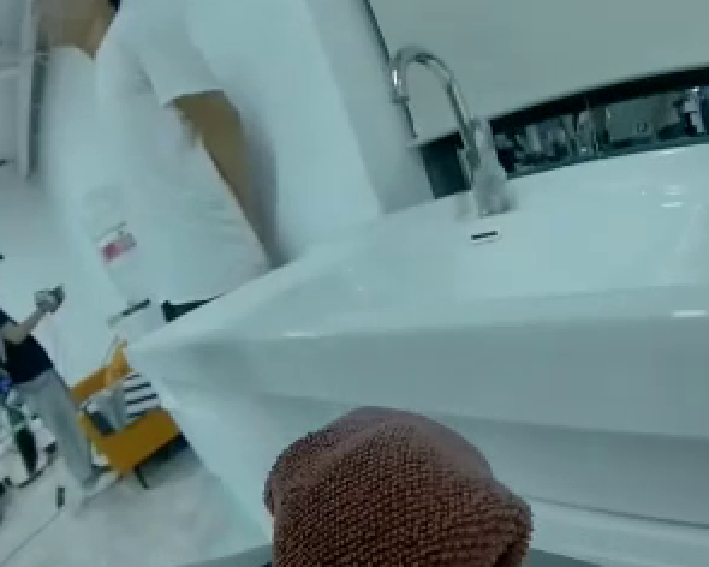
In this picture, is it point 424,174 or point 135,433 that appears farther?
point 135,433

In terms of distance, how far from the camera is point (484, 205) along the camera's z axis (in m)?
0.541

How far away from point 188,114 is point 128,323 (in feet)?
3.068

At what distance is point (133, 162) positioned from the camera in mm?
821

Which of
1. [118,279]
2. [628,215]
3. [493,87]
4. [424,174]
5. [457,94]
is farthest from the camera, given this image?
[118,279]

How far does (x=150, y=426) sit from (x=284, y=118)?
5.502 feet

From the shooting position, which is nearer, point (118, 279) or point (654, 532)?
point (654, 532)

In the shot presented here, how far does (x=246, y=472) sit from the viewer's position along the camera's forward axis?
21.42 inches

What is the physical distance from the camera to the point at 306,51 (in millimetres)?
742

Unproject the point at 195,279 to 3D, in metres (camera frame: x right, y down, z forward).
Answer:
(-0.371, -0.017, 0.838)

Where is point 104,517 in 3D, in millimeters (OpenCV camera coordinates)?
(-1406, 1183, 1518)

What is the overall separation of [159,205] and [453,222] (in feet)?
2.158

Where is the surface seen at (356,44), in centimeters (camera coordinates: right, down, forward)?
(-0.3, -54.4, 79.0)

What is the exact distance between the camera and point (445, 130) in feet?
2.579

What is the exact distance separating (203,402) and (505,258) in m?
0.490

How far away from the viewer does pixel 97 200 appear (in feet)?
4.211

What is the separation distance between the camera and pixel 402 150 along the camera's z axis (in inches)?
33.49

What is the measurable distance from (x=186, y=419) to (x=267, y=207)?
1.882 feet

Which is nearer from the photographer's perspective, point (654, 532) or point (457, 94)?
point (654, 532)

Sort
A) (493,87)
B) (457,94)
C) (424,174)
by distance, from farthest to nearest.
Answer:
1. (424,174)
2. (493,87)
3. (457,94)

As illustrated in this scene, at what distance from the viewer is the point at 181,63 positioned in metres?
0.679

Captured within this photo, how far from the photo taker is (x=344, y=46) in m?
0.766

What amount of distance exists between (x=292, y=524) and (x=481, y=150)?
1.829 feet
